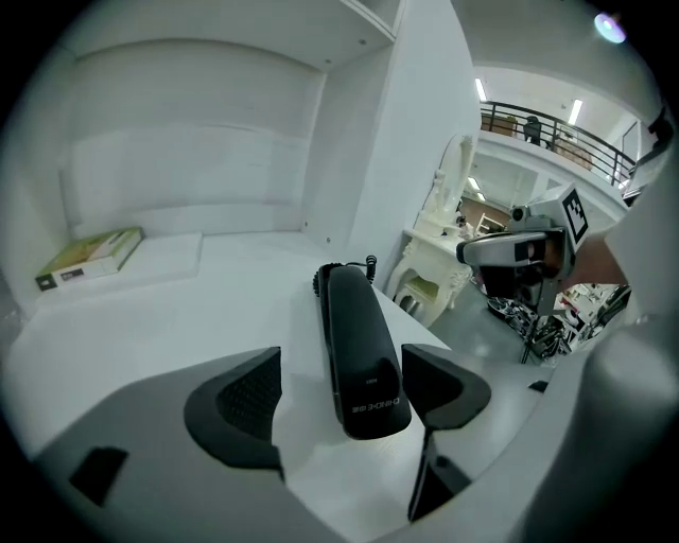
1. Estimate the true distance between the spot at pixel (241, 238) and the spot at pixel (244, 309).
24.6cm
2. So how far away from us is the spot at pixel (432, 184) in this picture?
86.3cm
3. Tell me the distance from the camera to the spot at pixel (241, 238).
37.1cm
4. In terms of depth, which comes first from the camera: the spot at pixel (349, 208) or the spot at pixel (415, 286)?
The spot at pixel (349, 208)
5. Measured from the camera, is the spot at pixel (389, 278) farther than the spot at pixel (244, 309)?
Yes
